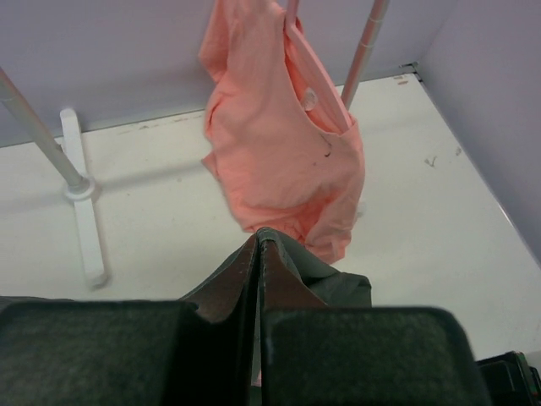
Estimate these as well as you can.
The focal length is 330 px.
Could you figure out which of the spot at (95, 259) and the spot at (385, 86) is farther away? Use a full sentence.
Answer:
Comparing the spot at (95, 259) with the spot at (385, 86), the object at greater depth is the spot at (385, 86).
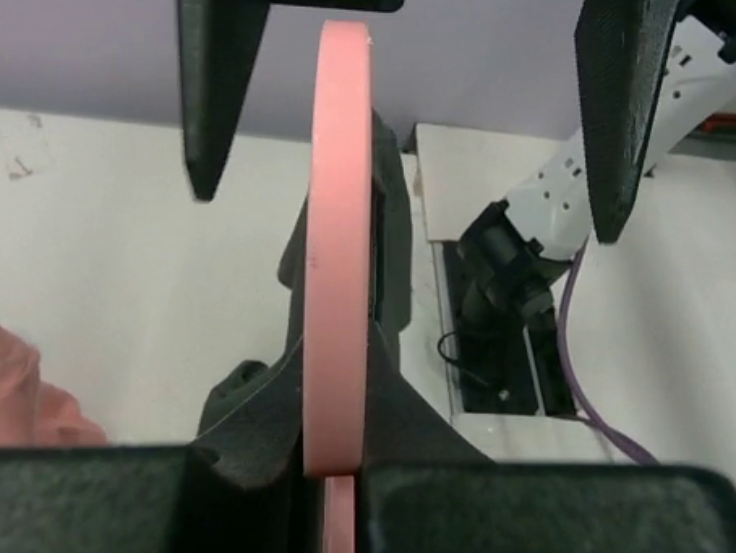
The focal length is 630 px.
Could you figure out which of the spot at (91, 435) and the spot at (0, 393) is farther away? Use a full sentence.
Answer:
Comparing the spot at (91, 435) with the spot at (0, 393), the object at greater depth is the spot at (91, 435).
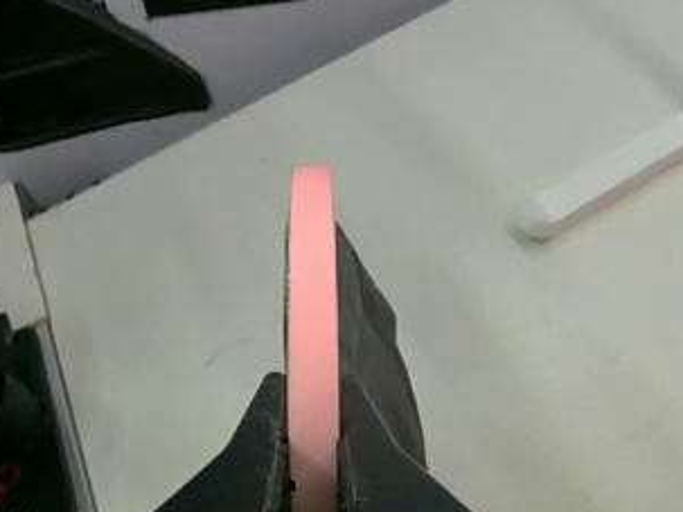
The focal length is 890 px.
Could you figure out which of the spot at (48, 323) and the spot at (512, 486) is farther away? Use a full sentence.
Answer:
Comparing the spot at (48, 323) with the spot at (512, 486), the object at greater depth is the spot at (48, 323).
